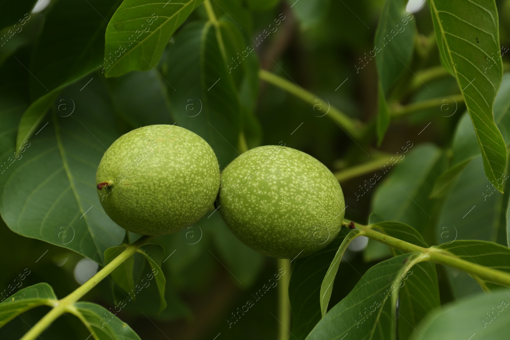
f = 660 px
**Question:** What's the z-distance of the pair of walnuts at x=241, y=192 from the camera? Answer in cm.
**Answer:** 24cm.

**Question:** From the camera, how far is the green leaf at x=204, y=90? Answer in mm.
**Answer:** 303mm.

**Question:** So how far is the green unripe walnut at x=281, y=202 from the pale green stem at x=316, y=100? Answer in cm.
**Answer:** 16cm.

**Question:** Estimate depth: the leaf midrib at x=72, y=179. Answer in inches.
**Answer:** 10in.

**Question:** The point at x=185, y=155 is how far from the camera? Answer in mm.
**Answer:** 237mm.

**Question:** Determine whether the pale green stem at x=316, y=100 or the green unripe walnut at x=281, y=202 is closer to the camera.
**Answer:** The green unripe walnut.

